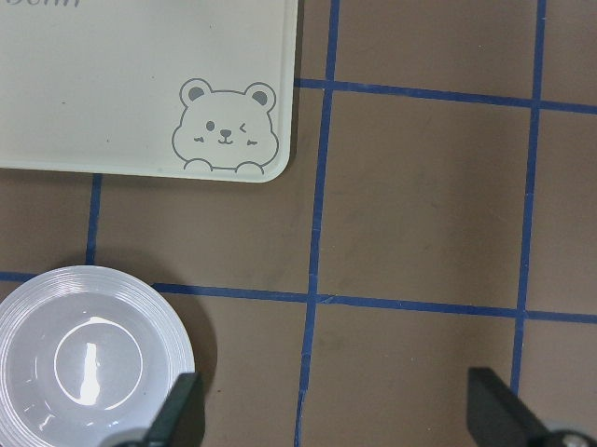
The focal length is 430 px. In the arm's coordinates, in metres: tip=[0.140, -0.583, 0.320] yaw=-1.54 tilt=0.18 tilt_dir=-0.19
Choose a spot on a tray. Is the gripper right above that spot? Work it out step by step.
Tray: at (133, 88)
Going straight down, the gripper lands at: (301, 294)
Error right in the image ≈ -0.179 m
Error up in the image ≈ 0.231 m
Image right, in the arm's axes = (cos(yaw), sin(yaw)) = (cos(-1.54), sin(-1.54)) = (0.031, -1.000)
Image up, in the arm's axes = (-sin(yaw), cos(yaw)) = (1.000, 0.031)
Move = error right * image right + error up * image up = -0.179 * (0.031, -1.000) + 0.231 * (1.000, 0.031) = (0.225, 0.186) m
Goal = tip + move = (0.140, -0.583) + (0.225, 0.186) = (0.365, -0.397) m
Length of the move = sqrt(0.225^2 + 0.186^2) = 0.292 m
Lined up (within 0.02 m)? 0.292 >= 0.02, so no
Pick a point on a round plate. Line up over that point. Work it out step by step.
Round plate: at (96, 349)
Going straight down, the gripper lands at: (301, 294)
Error right in the image ≈ -0.224 m
Error up in the image ≈ -0.053 m
Image right, in the arm's axes = (cos(yaw), sin(yaw)) = (cos(-1.54), sin(-1.54)) = (0.031, -1.000)
Image up, in the arm's axes = (-sin(yaw), cos(yaw)) = (1.000, 0.031)
Move = error right * image right + error up * image up = -0.224 * (0.031, -1.000) + (-0.053) * (1.000, 0.031) = (-0.060, 0.222) m
Goal = tip + move = (0.140, -0.583) + (-0.060, 0.222) = (0.080, -0.361) m
Length of the move = sqrt((-0.060)^2 + 0.222^2) = 0.230 m
Lined up already (within 0.02 m)? 0.230 >= 0.02, so no
